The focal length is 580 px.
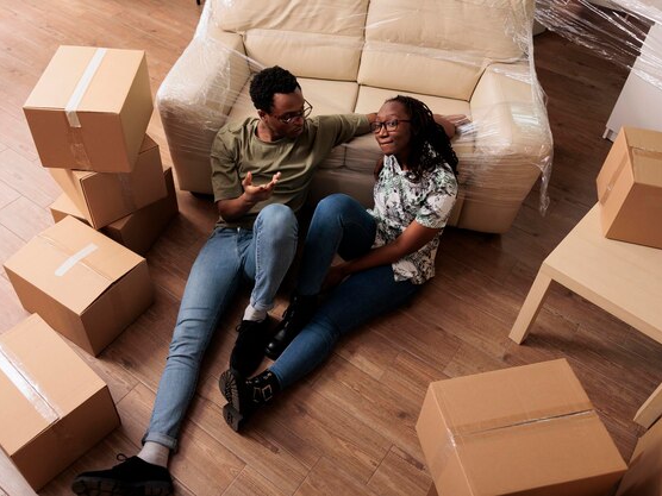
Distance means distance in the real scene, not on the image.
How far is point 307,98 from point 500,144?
72cm

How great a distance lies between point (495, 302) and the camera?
2.05 meters

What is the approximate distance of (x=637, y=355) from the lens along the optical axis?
1930 millimetres

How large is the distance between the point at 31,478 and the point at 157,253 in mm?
859

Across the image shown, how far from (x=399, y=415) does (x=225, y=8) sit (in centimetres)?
163

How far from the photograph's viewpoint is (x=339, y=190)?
2.14 m

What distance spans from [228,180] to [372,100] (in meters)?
0.70

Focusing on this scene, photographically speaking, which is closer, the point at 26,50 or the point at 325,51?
the point at 325,51

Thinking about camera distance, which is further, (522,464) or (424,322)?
(424,322)

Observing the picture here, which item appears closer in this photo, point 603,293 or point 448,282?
point 603,293

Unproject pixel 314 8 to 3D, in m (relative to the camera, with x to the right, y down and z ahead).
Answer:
(-0.06, -0.93, 2.24)

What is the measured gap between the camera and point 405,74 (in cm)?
222

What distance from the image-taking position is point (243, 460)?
160 cm

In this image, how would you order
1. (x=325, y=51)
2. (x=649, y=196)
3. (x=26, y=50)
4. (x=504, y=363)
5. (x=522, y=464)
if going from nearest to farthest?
1. (x=522, y=464)
2. (x=649, y=196)
3. (x=504, y=363)
4. (x=325, y=51)
5. (x=26, y=50)

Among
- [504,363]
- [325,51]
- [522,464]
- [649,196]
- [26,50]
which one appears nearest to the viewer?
[522,464]

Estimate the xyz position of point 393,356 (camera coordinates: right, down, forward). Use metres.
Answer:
(0.20, 0.35, 1.87)

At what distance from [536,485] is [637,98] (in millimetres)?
2002

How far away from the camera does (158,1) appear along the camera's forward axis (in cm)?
342

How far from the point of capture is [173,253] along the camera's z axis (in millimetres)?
2105

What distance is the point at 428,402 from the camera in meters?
1.38

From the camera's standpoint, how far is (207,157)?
6.83 feet

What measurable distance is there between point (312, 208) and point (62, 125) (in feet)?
3.07

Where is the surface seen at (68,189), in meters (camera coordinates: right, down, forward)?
(-0.85, -0.19, 1.89)
